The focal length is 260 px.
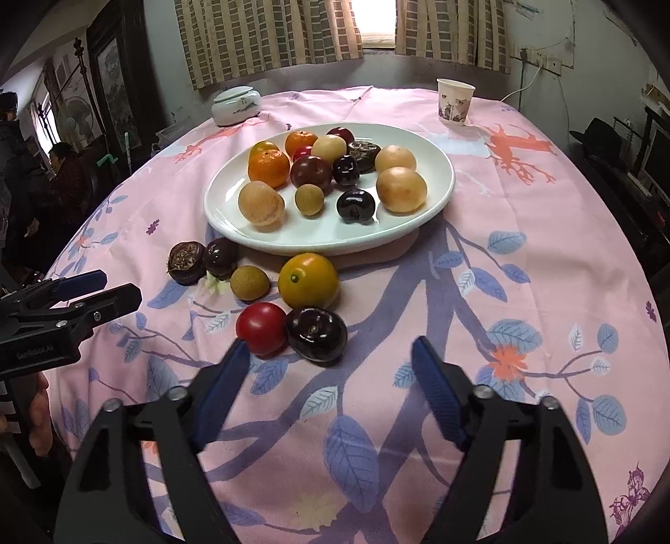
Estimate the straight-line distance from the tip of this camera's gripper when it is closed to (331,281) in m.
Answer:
0.040

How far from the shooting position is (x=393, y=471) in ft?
0.330

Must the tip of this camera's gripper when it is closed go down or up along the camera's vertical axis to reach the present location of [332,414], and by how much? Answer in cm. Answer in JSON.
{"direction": "down", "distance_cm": 4.0}

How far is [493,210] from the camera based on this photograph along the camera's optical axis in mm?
209

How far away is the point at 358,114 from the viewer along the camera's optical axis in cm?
43.9

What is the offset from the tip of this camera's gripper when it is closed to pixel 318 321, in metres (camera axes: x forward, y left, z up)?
(0.006, 0.008, 0.011)

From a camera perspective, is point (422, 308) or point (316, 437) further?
point (422, 308)

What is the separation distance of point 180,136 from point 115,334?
45.23 inches

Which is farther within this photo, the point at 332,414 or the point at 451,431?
the point at 332,414

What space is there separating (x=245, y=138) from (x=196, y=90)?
49.23 inches

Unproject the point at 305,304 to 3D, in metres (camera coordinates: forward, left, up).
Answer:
(0.149, 0.015, -0.018)

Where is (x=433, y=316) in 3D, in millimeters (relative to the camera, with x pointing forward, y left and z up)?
(157, -66, -28)

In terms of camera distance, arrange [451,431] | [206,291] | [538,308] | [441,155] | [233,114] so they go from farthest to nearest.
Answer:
[233,114], [441,155], [206,291], [538,308], [451,431]

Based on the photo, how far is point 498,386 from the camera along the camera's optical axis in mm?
116

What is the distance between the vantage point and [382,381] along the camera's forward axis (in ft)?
0.444

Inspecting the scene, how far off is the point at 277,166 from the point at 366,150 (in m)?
0.096

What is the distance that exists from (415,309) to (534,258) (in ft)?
0.394

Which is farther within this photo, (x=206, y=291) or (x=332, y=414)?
(x=206, y=291)

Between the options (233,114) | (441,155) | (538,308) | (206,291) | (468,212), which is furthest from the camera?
(233,114)

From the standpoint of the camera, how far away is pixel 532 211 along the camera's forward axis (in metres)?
0.199

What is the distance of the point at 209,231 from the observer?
236 mm

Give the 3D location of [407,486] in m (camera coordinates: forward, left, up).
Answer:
(0.093, -0.038, -0.108)

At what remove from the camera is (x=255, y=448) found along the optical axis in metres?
0.113

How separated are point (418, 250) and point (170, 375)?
0.210m

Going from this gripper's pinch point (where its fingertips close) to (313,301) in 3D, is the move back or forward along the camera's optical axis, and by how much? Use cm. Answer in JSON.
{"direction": "forward", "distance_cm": 2.0}

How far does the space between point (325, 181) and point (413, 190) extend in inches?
3.24

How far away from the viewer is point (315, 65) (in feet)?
2.958
